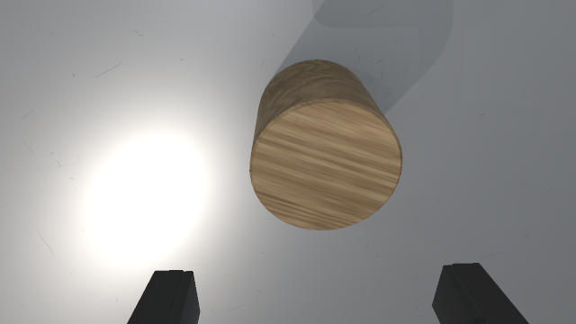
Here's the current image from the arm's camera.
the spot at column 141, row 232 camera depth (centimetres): 23.3
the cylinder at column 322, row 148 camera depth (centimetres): 13.5
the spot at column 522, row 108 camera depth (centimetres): 19.4
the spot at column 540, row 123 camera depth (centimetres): 19.9
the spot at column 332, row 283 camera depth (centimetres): 25.9
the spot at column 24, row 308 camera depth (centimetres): 26.8
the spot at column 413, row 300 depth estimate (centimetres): 27.0
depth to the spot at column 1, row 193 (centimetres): 21.6
